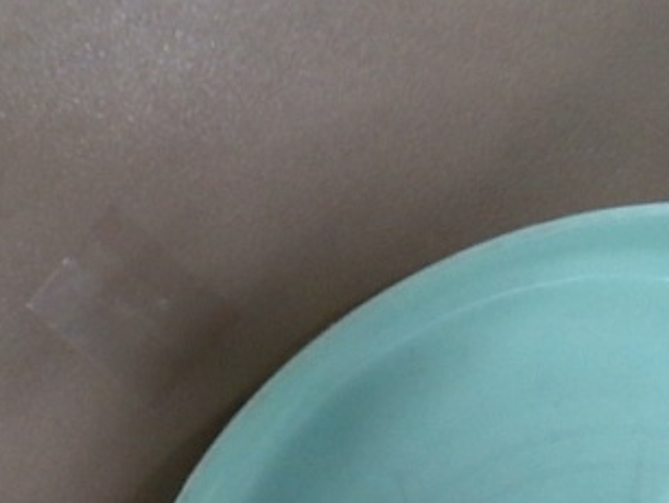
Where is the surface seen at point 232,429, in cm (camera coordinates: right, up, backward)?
(-1.7, -3.0, -14.1)

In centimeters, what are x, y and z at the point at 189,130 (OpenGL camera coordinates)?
(-2.3, 1.9, -13.7)

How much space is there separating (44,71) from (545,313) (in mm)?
92

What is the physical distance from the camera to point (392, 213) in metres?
0.145

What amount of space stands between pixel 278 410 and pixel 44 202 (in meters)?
0.052

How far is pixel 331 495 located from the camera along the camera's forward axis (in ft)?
0.486

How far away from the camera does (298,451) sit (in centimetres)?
14.6

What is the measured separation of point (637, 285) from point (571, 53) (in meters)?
0.040

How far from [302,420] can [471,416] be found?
0.030 metres

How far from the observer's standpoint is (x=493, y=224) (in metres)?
0.150

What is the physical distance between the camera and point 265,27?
13.8 cm

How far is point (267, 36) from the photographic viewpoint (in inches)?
5.44

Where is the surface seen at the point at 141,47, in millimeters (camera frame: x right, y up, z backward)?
(-30, 32, -134)

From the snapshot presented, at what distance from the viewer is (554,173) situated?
0.493 ft

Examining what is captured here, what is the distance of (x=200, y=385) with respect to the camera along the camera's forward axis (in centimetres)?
14.2

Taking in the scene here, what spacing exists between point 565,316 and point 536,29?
47 millimetres

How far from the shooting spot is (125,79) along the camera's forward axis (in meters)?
0.134

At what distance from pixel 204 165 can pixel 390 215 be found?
3.2 centimetres
